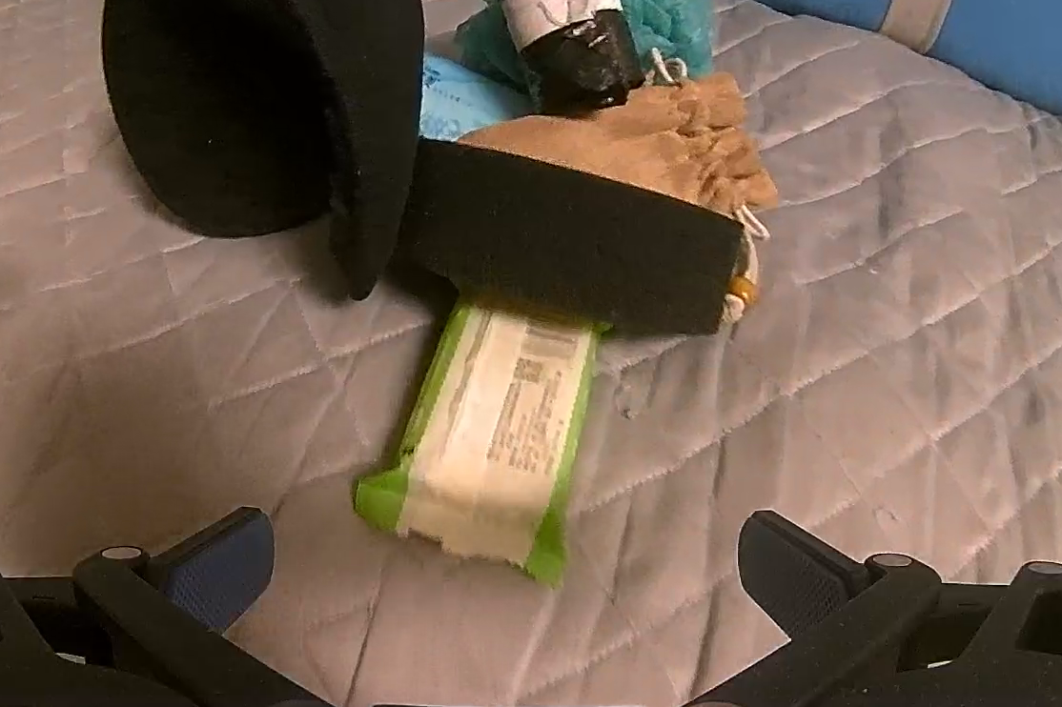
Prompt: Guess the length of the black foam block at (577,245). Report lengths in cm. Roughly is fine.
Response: 11 centimeters.

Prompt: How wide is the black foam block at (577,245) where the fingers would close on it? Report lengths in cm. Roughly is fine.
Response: Just about 5 centimeters.

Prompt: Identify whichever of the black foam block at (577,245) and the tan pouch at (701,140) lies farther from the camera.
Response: The more distant is the tan pouch.

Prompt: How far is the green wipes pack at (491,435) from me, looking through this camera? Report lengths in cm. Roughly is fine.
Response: 20 centimeters.

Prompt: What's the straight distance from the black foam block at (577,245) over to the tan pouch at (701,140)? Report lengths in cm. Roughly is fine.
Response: I get 9 centimeters.

